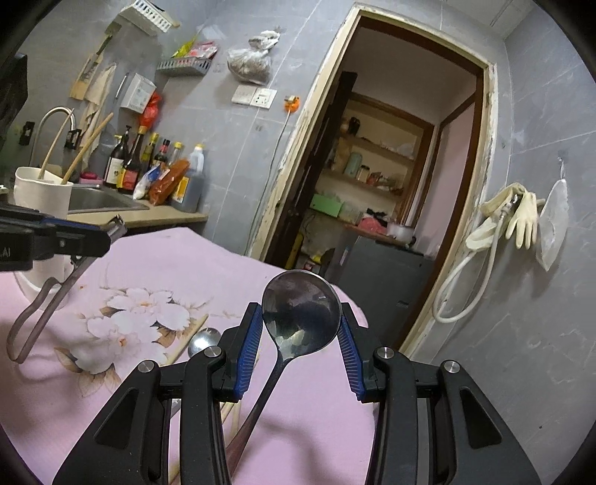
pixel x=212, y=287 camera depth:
34 centimetres
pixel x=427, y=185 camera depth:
164 centimetres
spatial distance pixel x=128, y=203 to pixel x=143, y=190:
10 centimetres
